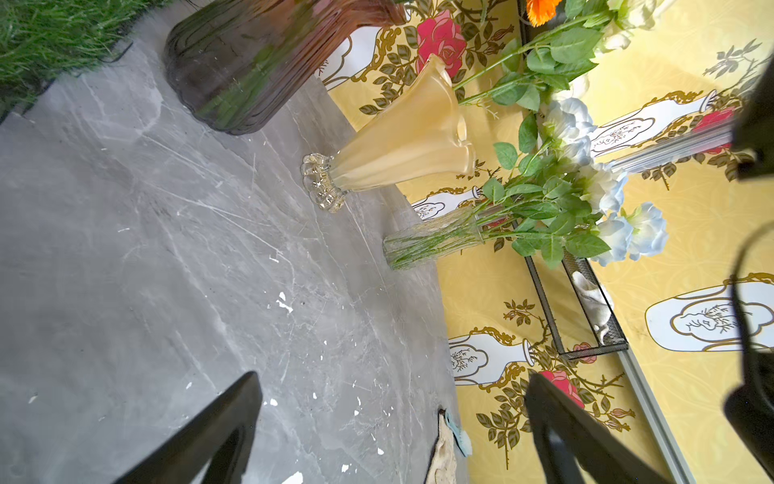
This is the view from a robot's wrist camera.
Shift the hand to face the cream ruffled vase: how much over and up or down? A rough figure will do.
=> 3 centimeters to the right and 4 centimeters up should do it.
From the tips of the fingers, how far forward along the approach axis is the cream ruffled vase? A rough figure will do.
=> Estimated 27 centimeters.
